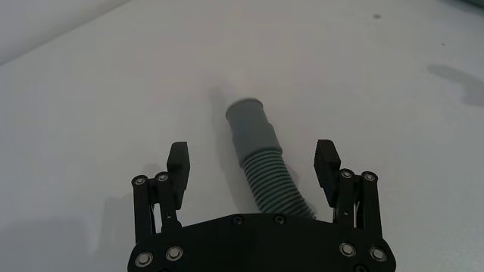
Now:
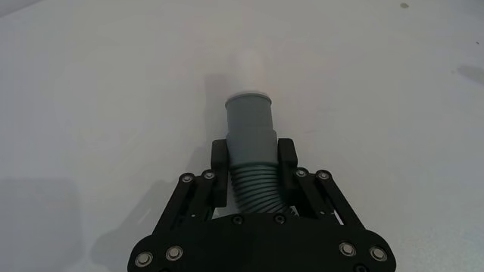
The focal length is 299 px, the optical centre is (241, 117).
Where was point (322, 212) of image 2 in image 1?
on the gripper
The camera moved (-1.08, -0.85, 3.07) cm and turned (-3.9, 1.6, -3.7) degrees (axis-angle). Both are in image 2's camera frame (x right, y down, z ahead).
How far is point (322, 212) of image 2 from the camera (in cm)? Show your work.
Same point in image 1: it moves with the camera, so can't triangulate
Depth by eye ≈ 12.2 cm
